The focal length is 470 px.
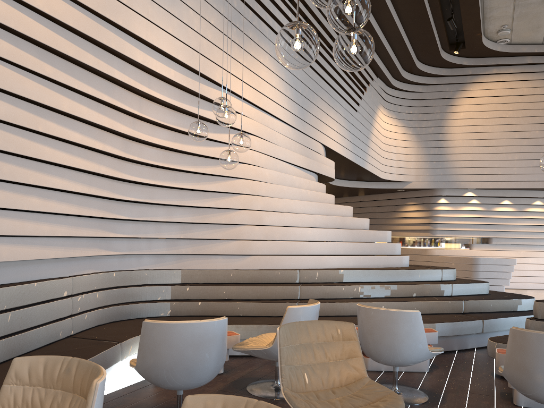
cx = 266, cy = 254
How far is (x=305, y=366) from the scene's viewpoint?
2874 millimetres

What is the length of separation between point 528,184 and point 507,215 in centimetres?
118

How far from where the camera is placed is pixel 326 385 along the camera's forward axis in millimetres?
2881

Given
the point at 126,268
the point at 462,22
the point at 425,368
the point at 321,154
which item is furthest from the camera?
the point at 462,22

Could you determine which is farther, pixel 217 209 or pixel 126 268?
pixel 217 209

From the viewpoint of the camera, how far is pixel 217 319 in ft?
9.89

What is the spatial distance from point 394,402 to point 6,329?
2.63 m

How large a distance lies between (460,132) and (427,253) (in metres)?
3.38

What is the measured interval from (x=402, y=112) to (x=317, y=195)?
6.93 m

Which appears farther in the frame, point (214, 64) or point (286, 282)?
point (286, 282)

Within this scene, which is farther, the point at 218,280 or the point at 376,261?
the point at 376,261

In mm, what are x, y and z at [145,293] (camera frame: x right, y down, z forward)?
(-1339, 429, 5171)

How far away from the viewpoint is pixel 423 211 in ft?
43.1

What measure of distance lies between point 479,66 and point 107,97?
1108 centimetres

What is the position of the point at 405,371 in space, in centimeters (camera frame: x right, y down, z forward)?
(137, 115, 461)

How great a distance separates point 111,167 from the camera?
13.6ft

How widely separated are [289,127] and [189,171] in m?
2.10

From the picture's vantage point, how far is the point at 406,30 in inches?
391

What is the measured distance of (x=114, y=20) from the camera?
3.52 m

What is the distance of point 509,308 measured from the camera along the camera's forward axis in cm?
621

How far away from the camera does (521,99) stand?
38.8 feet

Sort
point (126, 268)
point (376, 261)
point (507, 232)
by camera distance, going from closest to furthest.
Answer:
1. point (126, 268)
2. point (376, 261)
3. point (507, 232)

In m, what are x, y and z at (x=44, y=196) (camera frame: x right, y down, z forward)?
(-1.65, -0.43, 3.49)
